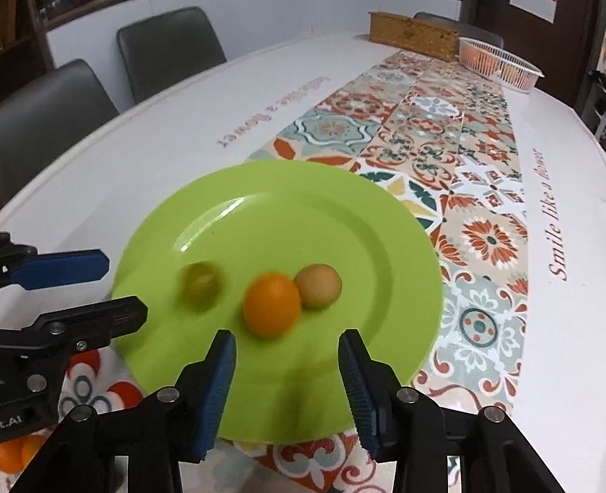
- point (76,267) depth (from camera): 0.128 meters
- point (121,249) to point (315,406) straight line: 0.199 meters
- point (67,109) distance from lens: 0.547 meters
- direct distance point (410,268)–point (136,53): 0.989 meters
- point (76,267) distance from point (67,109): 0.734 meters
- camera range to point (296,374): 0.156 meters
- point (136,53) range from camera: 0.701 meters
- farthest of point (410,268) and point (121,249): point (121,249)
